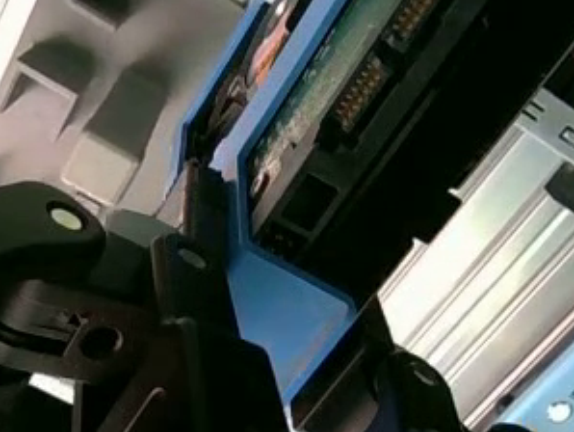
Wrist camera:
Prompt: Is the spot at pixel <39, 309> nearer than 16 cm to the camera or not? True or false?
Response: True

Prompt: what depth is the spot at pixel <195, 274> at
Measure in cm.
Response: 11.5

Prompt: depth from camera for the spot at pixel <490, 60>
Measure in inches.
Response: 5.1

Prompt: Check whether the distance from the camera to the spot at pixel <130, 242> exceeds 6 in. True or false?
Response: False

